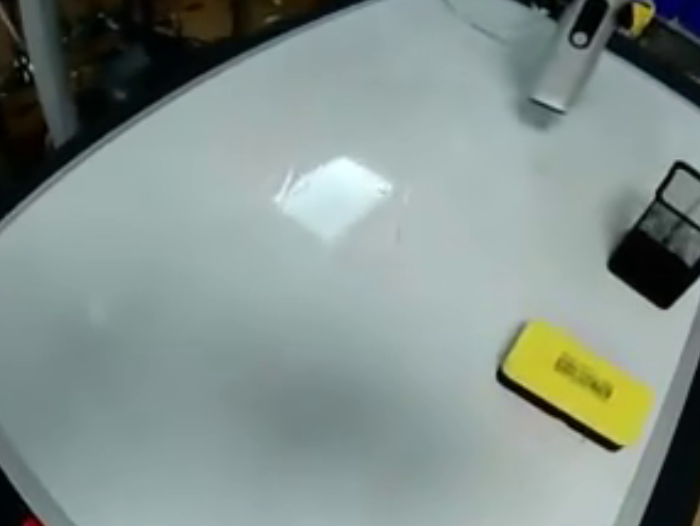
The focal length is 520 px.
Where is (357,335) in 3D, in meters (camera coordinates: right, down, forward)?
(0.005, 0.051, 0.368)

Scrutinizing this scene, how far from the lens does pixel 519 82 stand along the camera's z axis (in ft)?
1.954

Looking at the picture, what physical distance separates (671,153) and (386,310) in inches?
17.26

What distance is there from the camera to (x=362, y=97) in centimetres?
54.4

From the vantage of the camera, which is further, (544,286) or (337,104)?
(337,104)

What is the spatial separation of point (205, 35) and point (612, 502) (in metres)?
2.173

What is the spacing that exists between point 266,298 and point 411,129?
239 mm

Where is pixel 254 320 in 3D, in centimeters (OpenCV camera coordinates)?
(-7.1, 3.9, 37.2)

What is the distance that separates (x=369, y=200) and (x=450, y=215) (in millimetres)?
72

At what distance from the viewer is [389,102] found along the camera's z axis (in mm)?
541

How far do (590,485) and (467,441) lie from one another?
3.65 inches

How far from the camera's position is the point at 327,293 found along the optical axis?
389 millimetres

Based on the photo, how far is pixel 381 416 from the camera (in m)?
0.331

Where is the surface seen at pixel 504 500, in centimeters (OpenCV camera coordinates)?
(9.3, 15.2, 29.6)

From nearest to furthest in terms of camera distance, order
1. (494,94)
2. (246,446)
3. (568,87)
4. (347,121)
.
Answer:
(246,446) < (568,87) < (347,121) < (494,94)

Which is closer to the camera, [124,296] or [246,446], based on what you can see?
[246,446]

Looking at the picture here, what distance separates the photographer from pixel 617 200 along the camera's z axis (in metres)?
0.480

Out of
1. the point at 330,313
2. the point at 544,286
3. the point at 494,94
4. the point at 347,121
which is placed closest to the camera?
the point at 330,313

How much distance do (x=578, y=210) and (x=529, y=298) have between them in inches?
5.08

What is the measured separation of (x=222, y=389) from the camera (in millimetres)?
340

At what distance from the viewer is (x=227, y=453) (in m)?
0.313

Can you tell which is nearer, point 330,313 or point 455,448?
point 455,448

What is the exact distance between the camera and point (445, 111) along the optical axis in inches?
21.17
